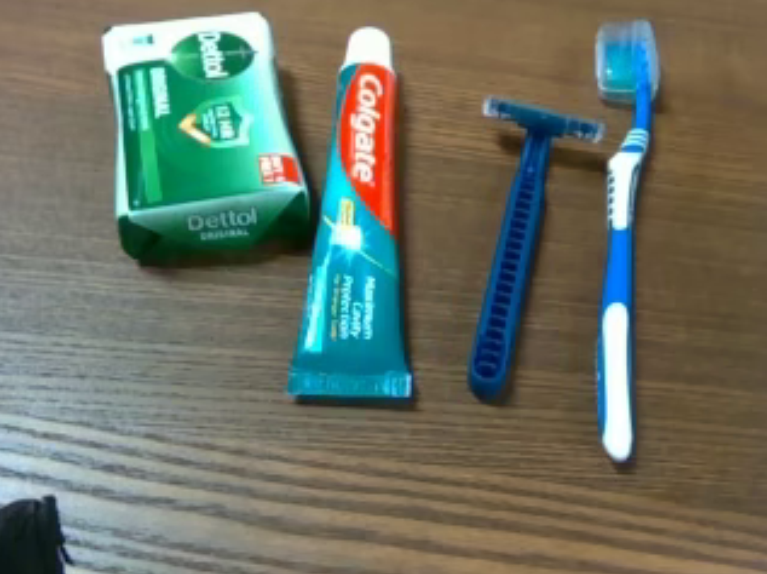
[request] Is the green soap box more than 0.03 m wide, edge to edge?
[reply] yes
